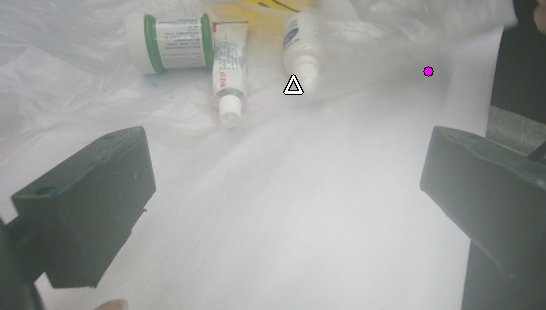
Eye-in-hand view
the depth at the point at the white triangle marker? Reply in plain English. From the lens, the point at the white triangle marker is about 21.8 cm away.
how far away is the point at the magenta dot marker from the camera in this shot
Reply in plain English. The camera sees the point at the magenta dot marker at a depth of 23.8 cm.
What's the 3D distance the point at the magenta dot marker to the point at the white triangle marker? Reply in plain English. The actual distance between the point at the magenta dot marker and the point at the white triangle marker is close to 11.9 cm.
